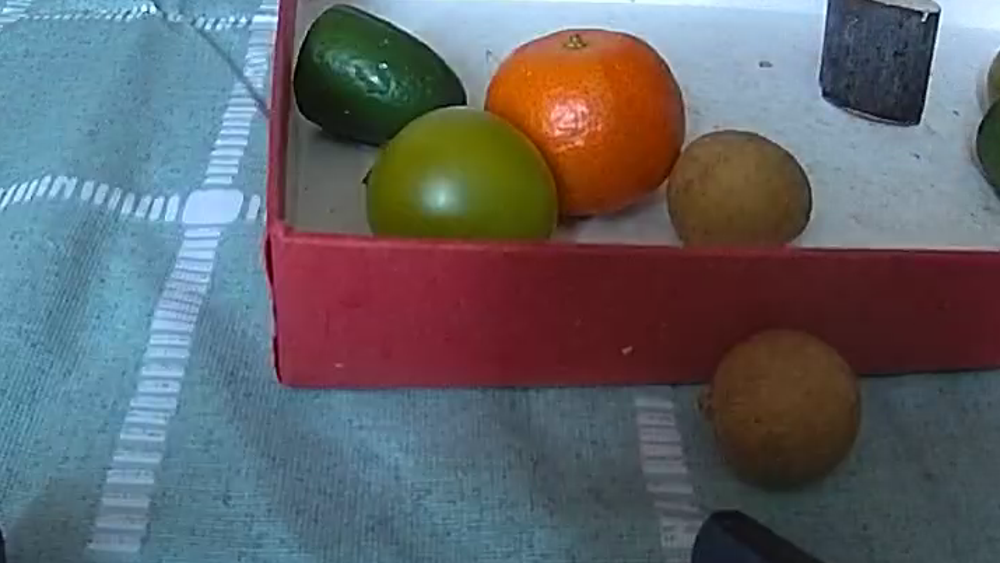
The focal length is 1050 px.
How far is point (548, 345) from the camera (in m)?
0.178
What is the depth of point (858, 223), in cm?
23.0
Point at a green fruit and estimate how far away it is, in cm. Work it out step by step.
Location: (459, 174)
Edge pixels: (369, 173), (550, 173)
Size in the image = 550 − 369 = 181 px
Actual size ≈ 3.4 cm
Distance from the camera = focal length × actual size ÷ size in the image = 1050 × 3.4 ÷ 181 = 19.7 cm
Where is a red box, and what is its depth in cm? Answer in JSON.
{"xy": [630, 307], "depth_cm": 17.1}
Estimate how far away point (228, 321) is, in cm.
20.2
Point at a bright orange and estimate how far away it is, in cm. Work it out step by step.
Location: (590, 98)
Edge pixels: (541, 37), (652, 190)
Size in the image = √((652 − 541)² + (190 − 37)²) = 189 px
Actual size ≈ 4.0 cm
Distance from the camera = focal length × actual size ÷ size in the image = 1050 × 4.0 ÷ 189 = 22.2 cm
